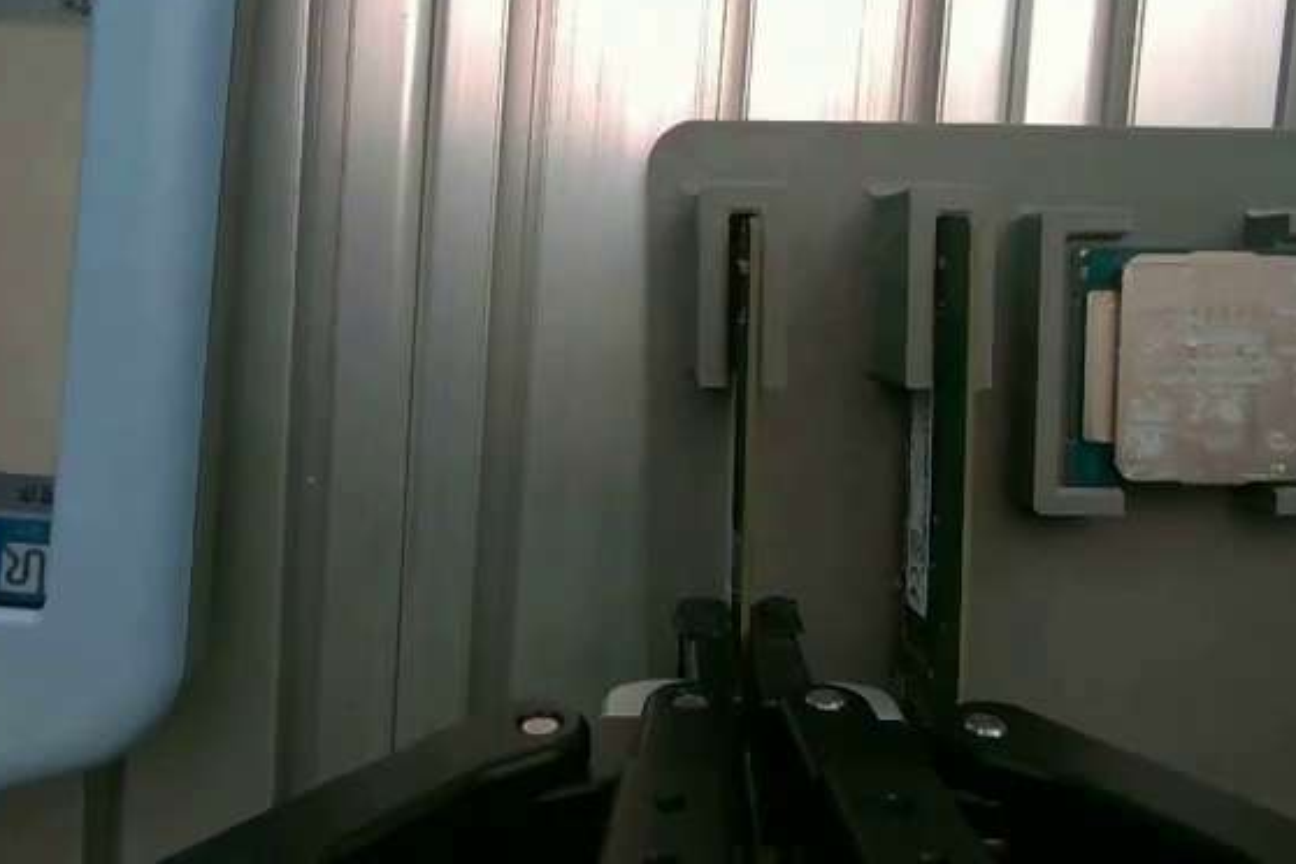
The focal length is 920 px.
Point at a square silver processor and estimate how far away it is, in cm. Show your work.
Pixel: (1225, 377)
Endpoints: (1220, 483), (1232, 251)
Span in pixels = sqrt((1232 - 1220)**2 + (483 - 251)**2) = 232 px
True span ~ 4.4 cm
Distance = focal length * true span / span in pixels = 920 * 4.4 / 232 = 17.4 cm
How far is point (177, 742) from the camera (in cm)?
18.9
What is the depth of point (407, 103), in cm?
18.5
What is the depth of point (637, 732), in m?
0.10
